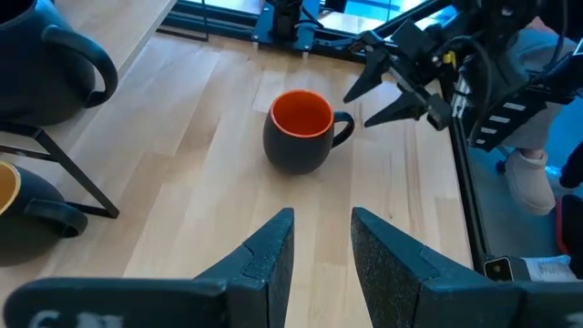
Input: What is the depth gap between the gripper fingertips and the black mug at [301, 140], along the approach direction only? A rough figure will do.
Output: 26 cm.
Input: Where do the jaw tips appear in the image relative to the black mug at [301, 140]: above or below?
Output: Below.
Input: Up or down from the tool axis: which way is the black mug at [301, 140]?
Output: Down.
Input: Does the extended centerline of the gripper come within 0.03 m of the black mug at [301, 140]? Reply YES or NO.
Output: NO.
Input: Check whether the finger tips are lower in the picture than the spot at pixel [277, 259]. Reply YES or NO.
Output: NO.
